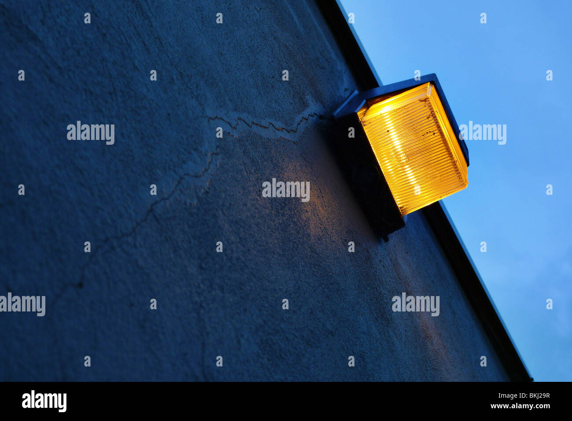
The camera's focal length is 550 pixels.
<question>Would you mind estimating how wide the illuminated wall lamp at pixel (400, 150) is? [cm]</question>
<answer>roughly 22.0 cm</answer>
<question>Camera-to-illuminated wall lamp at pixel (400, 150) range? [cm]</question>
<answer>roughly 89.9 cm</answer>
